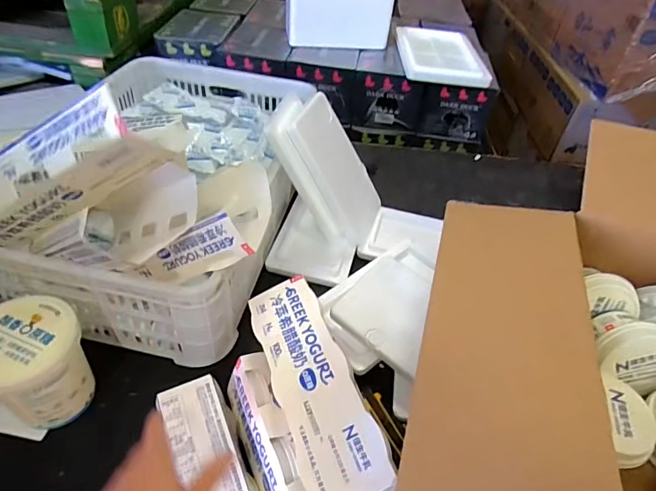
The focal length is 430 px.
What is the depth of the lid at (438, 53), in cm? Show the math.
Edge pixels: (395, 27), (489, 87)
Real span ≈ 32.0 cm
Span in the image = √((489 − 395)² + (87 − 27)²) = 112 px
Distance from the camera = focal length × real span / span in the image = 430 × 32.0 / 112 = 122.9 cm
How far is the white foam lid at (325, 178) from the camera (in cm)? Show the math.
Edge pixels: (283, 99), (364, 245)
Real span ≈ 29.9 cm
Span in the image = √((364 − 283)² + (245 − 99)²) = 167 px
Distance from the camera = focal length × real span / span in the image = 430 × 29.9 / 167 = 77.0 cm
